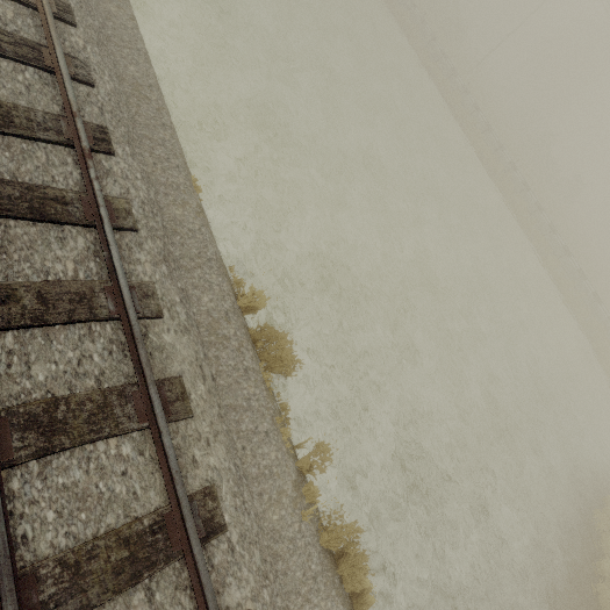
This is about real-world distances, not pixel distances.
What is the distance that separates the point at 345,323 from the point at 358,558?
5.28 meters

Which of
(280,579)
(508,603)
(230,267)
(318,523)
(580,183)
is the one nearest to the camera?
(280,579)

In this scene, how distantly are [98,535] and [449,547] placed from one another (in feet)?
23.7

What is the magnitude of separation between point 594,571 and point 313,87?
1953cm

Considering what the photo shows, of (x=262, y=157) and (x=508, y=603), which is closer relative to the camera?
(x=508, y=603)

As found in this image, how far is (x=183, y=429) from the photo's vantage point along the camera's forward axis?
14.7 feet

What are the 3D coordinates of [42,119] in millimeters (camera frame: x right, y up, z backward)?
(-3676, 2581, -5321)

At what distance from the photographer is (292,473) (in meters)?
5.37

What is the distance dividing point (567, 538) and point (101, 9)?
17698 mm

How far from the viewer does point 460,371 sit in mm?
11925

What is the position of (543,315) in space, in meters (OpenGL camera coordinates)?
(13.44, -0.65, -21.27)

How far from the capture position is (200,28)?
12252 mm

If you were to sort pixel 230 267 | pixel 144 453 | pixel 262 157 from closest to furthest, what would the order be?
pixel 144 453
pixel 230 267
pixel 262 157

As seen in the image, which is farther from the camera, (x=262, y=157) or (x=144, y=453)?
(x=262, y=157)

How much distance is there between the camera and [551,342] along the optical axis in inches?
777

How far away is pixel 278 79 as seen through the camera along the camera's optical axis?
14157 mm

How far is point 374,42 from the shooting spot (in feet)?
85.0

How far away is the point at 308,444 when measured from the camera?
682 centimetres

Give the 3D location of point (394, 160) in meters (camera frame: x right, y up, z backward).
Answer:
(4.11, 6.59, -17.75)

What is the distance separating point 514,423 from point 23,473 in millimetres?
13432

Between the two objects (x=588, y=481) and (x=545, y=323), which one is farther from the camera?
(x=545, y=323)

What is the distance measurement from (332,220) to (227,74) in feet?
18.2

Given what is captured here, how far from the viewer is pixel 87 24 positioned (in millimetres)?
6995
